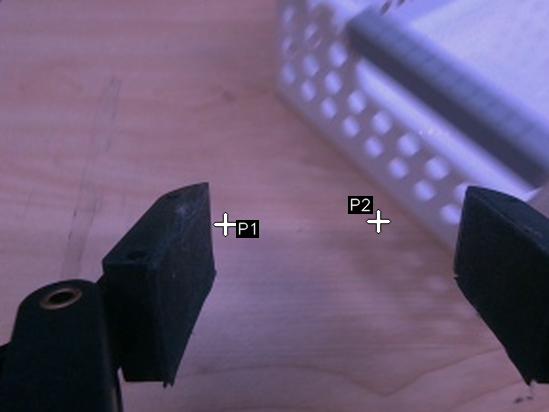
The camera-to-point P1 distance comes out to 0.183 meters.
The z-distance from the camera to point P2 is 0.188 meters.
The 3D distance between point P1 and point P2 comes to 0.070 meters.
